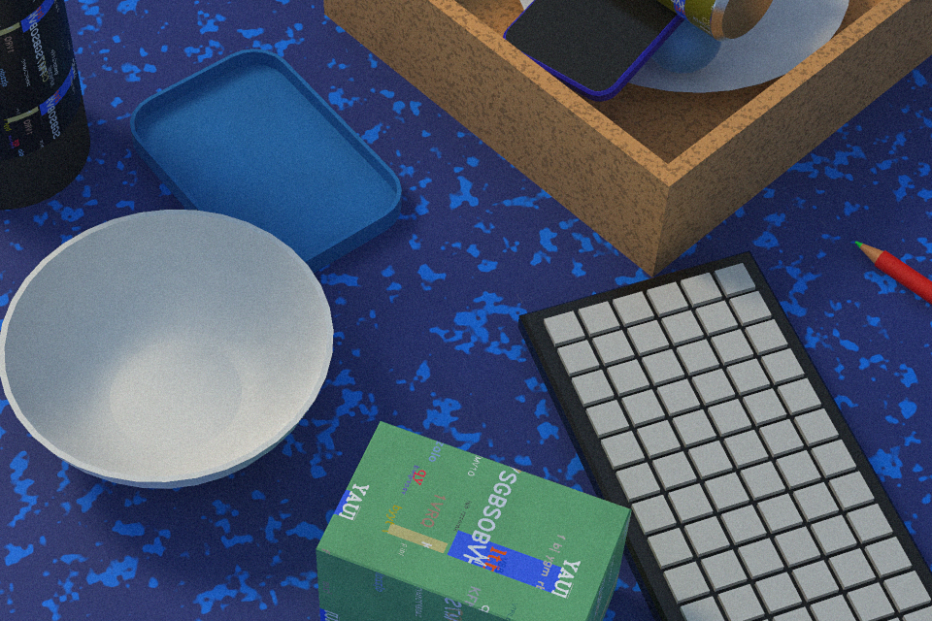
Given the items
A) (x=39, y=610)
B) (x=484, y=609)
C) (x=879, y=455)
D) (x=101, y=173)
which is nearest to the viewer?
(x=484, y=609)

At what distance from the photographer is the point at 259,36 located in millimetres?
1105

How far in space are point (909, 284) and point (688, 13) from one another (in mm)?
184

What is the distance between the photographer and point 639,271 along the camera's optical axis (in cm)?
101.5

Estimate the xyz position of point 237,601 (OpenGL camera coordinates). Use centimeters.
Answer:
(-10.6, -13.5, -89.4)

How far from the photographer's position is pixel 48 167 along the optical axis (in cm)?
101.3

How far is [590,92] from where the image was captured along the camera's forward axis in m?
1.025

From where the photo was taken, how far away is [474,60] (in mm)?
1022

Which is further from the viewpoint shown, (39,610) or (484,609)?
(39,610)

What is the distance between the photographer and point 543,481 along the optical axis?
85.3 centimetres

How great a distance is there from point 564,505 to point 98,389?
0.254 m

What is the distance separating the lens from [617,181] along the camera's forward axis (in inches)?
38.76

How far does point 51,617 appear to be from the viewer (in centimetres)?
88.6

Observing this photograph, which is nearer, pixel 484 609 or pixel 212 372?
pixel 484 609

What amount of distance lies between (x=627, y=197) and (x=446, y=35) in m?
0.136

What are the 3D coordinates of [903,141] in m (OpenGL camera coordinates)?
(0.244, 0.095, -1.074)

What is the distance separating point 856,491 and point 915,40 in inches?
11.54

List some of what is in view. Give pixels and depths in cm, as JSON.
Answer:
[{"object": "tray", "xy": [267, 156], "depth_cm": 104.9}]
